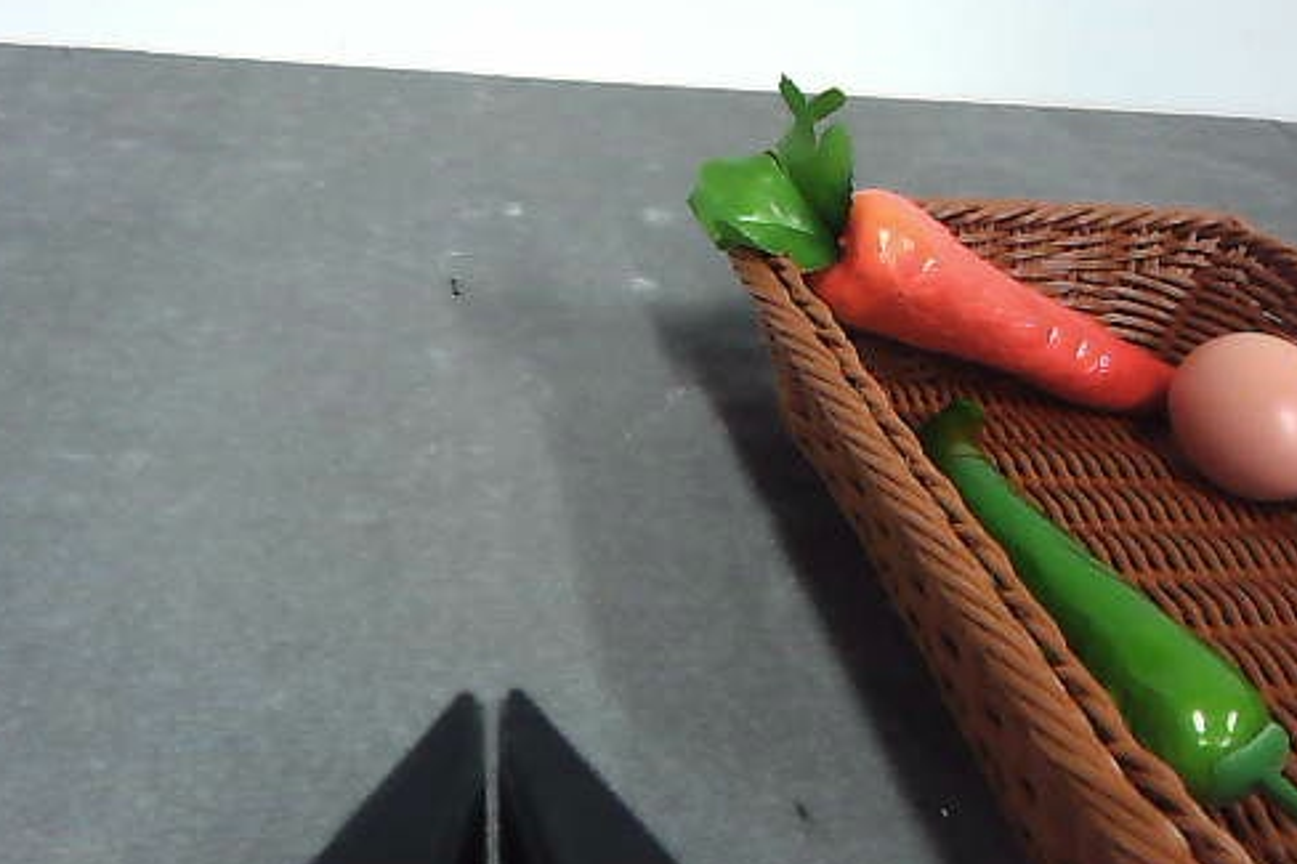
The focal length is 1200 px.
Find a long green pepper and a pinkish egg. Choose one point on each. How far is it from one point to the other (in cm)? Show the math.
Long green pepper: pixel (1192, 705), depth ≈ 24.9 cm
Pinkish egg: pixel (1250, 392), depth ≈ 35.2 cm
Difference across the image ≈ 10.2 cm
Depth difference = 35.2 − 24.9 = 10.3 cm
Straight-line distance = √(difference across the image² + depth difference²) = √(10.2² + 10.3²) = 14.5 cm
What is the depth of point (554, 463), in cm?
38.0
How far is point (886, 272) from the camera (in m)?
0.365
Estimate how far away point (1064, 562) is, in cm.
28.3
